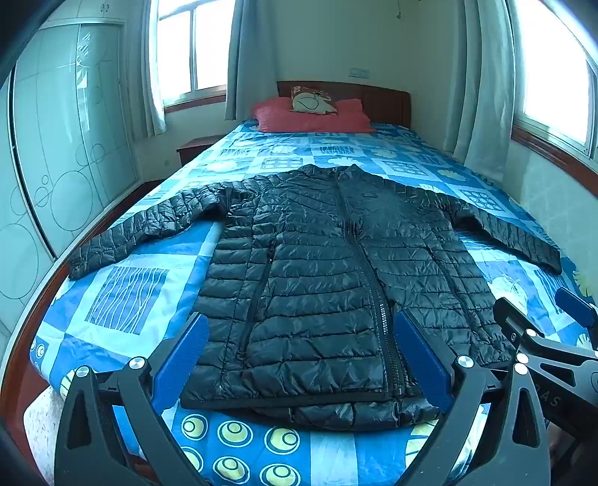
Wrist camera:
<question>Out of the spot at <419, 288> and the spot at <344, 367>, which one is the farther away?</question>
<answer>The spot at <419, 288>, it's more distant.</answer>
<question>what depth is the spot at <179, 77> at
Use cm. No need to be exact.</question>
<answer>Its depth is about 153 centimetres.</answer>
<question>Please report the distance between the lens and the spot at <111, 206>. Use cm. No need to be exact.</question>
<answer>Somewhere near 163 centimetres.</answer>
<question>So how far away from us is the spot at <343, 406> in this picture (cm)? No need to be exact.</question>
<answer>Maybe 18 centimetres.</answer>
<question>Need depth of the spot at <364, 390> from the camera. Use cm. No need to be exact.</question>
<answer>Looks like 18 centimetres.</answer>
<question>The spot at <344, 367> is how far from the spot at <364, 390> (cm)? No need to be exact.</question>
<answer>About 3 centimetres apart.</answer>
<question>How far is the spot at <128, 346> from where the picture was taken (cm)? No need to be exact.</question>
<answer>The camera is 24 centimetres from the spot at <128, 346>.</answer>
